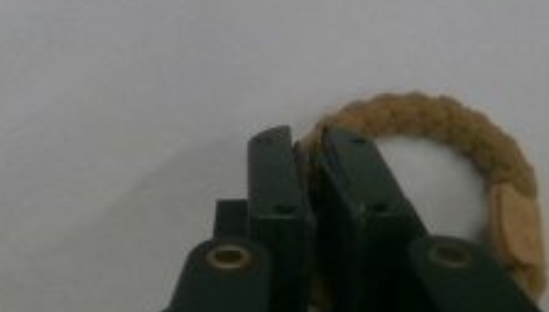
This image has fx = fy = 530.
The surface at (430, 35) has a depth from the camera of 138 millimeters.
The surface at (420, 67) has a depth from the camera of 133 millimeters.
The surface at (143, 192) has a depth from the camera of 112 millimeters.
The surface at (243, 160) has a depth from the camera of 118 millimeters.
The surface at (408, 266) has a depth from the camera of 69 millimeters.
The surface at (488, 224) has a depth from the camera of 112 millimeters.
